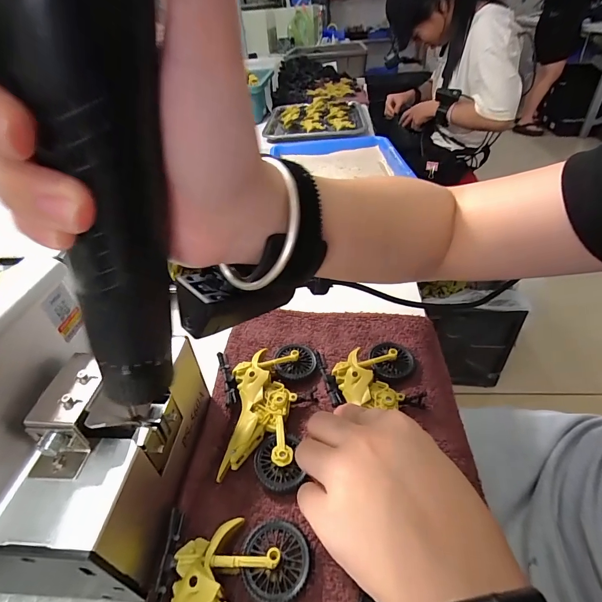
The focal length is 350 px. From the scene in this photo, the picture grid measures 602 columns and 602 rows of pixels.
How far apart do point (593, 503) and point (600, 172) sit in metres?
0.279

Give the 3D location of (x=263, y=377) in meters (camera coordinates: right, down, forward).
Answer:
(-0.029, 0.059, 0.275)

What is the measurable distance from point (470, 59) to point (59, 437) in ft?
4.224

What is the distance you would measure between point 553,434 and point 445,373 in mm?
208

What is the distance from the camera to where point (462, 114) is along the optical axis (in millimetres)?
1041

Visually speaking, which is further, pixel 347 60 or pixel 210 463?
pixel 347 60

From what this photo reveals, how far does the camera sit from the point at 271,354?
1.055ft

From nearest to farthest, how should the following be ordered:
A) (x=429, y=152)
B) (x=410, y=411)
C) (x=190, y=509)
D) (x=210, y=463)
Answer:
(x=190, y=509) < (x=210, y=463) < (x=410, y=411) < (x=429, y=152)

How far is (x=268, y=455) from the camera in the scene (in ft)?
0.794

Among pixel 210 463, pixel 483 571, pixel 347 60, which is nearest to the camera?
pixel 483 571

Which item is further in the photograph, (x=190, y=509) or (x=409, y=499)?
(x=190, y=509)

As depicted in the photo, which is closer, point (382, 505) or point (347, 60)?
point (382, 505)

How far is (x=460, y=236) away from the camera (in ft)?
0.884

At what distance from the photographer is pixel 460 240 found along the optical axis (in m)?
0.271

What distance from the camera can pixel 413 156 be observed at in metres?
1.293

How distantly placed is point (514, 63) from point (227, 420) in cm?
120.1

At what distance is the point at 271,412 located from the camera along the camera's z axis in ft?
0.853

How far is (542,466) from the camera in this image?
1.225 ft

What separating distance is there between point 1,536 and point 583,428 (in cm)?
49.4

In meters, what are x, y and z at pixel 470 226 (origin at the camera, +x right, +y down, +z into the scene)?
(0.128, -0.056, 0.266)

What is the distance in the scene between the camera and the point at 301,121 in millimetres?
905

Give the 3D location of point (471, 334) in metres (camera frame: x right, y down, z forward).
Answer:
(0.505, 0.099, 1.049)

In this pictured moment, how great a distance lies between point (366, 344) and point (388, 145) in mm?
523
